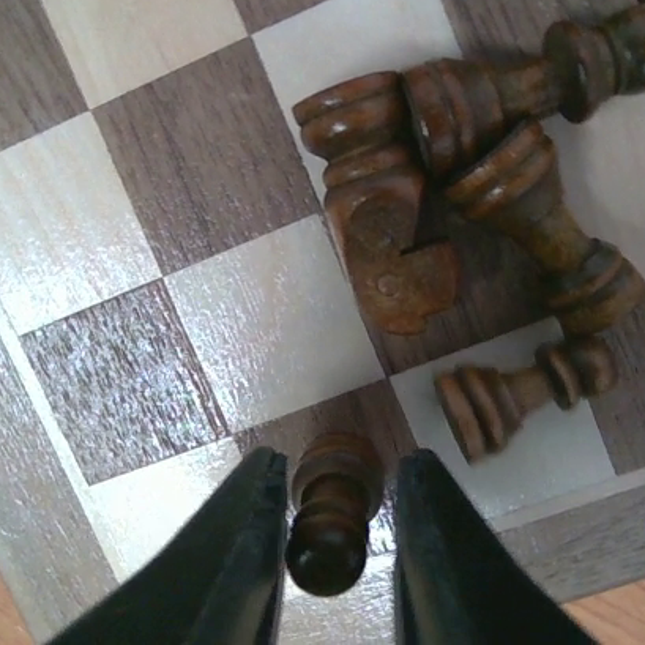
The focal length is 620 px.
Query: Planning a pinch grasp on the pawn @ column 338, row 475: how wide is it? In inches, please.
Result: 0.4in
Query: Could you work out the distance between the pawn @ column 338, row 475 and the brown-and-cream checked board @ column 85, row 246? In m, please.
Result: 0.058m
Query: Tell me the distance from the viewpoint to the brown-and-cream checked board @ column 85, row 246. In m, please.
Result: 0.107m
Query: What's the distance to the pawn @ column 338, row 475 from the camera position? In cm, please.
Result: 9.9cm
